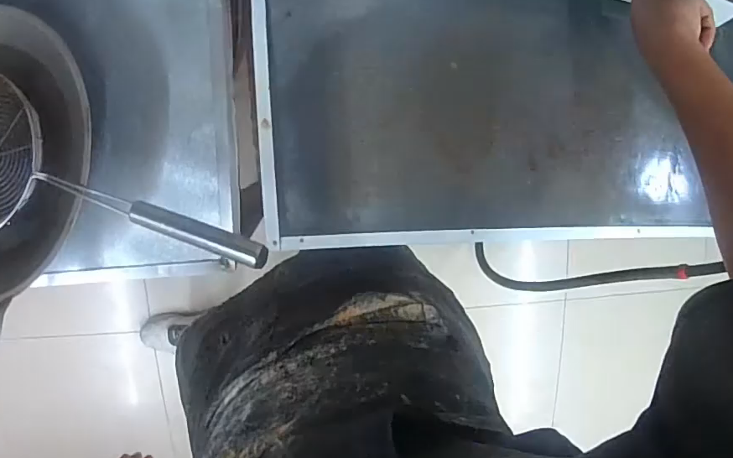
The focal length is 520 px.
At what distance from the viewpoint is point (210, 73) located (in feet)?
1.473

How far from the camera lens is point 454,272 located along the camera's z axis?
5.001ft

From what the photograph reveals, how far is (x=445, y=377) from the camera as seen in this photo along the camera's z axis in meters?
0.366

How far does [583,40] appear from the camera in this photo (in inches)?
19.68

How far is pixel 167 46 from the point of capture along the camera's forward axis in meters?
0.443

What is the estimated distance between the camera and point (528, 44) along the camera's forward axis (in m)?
0.495

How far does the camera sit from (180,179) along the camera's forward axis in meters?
0.455

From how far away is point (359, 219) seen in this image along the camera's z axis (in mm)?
496

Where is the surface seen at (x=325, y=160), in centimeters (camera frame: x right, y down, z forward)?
(-3.7, -6.5, 48.2)

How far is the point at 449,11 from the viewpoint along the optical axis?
47.8 cm
